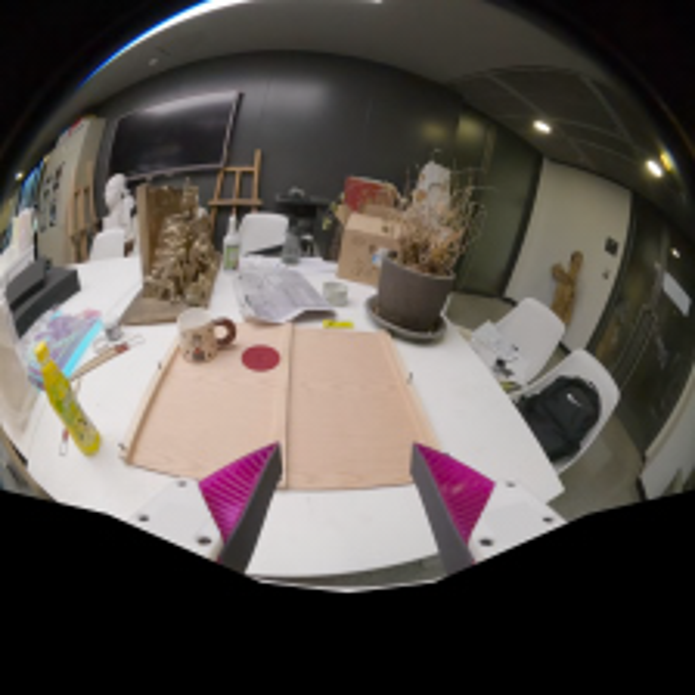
Locate a pot with one point. (414,293)
From where the camera sits, does pixel (339,417) lie nearer than the red disc? Yes.
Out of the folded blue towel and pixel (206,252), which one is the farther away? Folded blue towel not found.
Where in the image do you see any boards, and how far from the camera (in mm)? (305,404), 516 millimeters
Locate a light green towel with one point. No light green towel in view.
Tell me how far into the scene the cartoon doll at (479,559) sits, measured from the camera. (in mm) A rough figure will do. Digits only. Not in the image.
